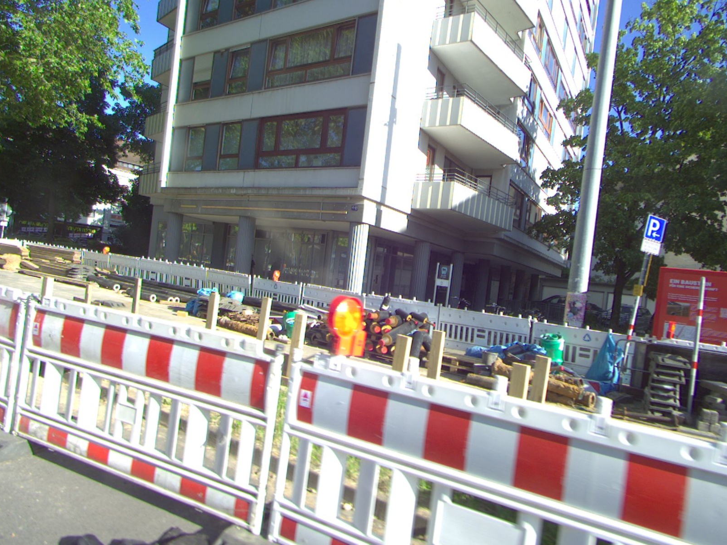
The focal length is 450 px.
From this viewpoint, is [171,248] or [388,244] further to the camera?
[388,244]

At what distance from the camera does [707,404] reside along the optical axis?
6787 millimetres

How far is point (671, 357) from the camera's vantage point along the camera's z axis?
694cm

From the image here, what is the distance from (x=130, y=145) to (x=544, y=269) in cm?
4076

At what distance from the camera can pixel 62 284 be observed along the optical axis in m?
16.5

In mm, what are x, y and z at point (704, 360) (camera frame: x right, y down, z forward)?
(5627, 1394, 7208)

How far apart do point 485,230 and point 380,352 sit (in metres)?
11.7

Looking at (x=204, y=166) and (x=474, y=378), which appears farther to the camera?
(x=204, y=166)

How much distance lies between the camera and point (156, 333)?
32.9 feet

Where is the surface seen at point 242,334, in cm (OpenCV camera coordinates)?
(-275, 138, 1028)

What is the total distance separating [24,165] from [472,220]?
30203 mm

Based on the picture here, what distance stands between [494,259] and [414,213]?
8751 millimetres

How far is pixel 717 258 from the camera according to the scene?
14564mm

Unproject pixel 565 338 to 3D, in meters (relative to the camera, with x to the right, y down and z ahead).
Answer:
(4.17, 1.31, 9.10)

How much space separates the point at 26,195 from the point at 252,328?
3570 centimetres

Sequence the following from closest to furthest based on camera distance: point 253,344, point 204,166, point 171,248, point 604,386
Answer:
point 604,386, point 253,344, point 204,166, point 171,248

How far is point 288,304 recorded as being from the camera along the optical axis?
1267cm

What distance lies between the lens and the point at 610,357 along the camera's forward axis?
834cm

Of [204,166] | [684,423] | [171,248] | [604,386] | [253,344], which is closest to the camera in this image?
[684,423]

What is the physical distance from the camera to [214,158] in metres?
17.7

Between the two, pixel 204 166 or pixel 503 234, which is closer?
pixel 204 166

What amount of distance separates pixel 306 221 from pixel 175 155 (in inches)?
293

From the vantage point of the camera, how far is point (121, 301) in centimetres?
1371
